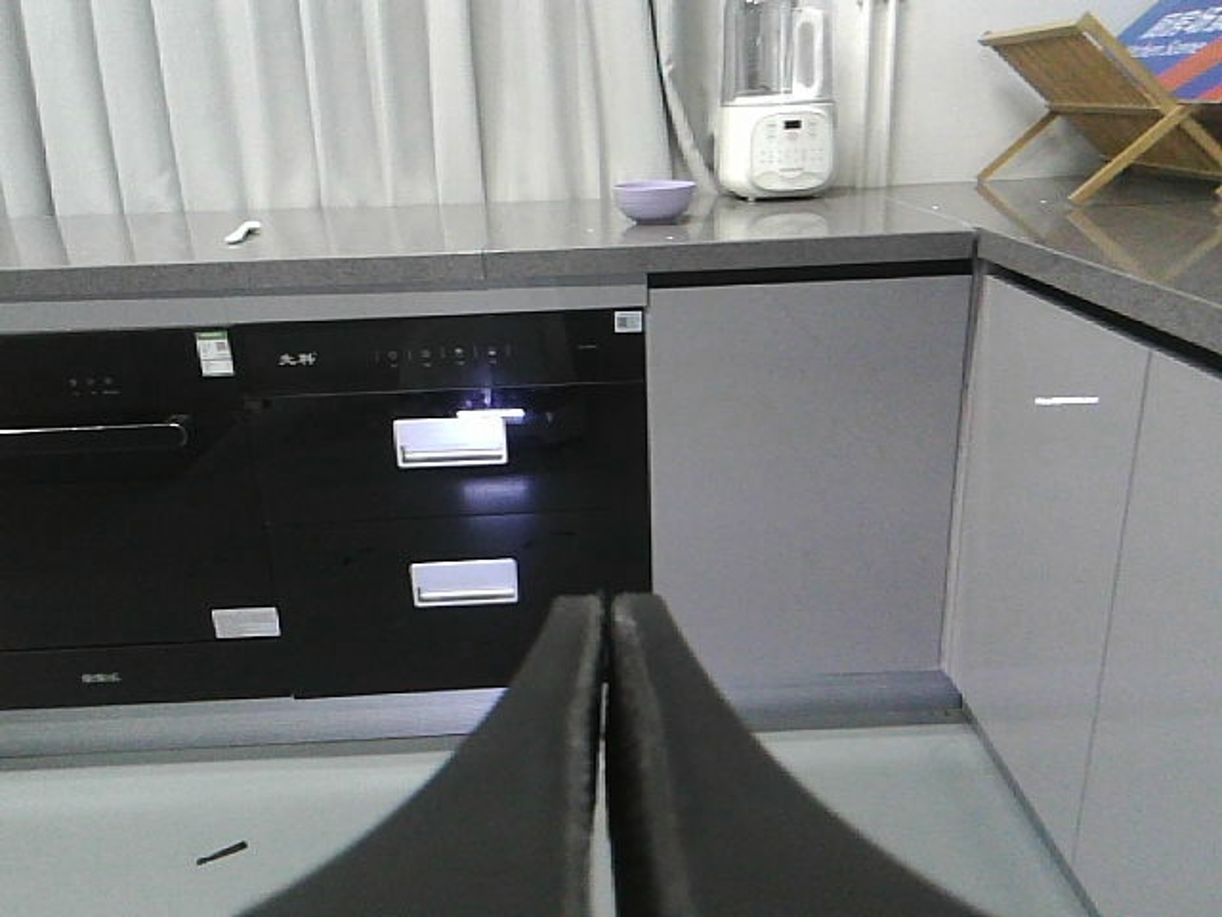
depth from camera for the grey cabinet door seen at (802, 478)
About 146.4 centimeters.

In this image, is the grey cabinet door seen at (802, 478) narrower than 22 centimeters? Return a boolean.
False

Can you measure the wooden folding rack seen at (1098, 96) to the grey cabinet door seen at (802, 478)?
About 82.0 centimeters.

